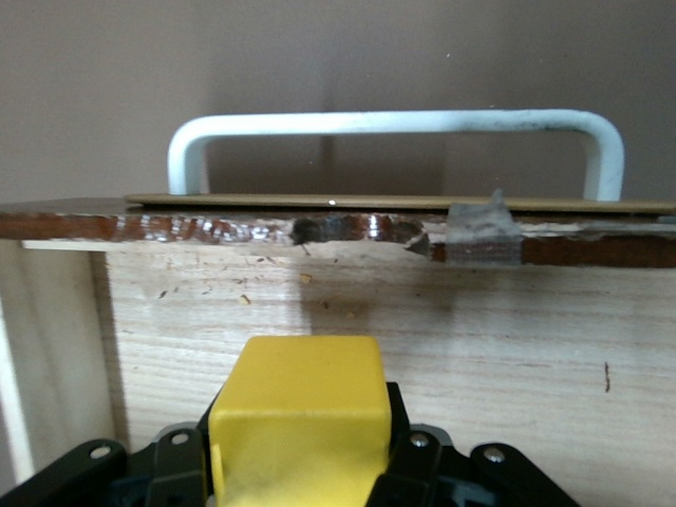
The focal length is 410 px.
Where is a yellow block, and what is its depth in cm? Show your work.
Pixel: (299, 417)
Opposite edges: (209, 421), (390, 421)
Apparent span = 390 − 209 = 181 px
True span ≈ 5.0 cm
Distance = focal length × true span / apparent span = 410 × 5.0 / 181 = 11.3 cm
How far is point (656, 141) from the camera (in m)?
0.259
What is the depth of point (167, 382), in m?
0.226
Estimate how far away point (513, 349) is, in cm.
19.0
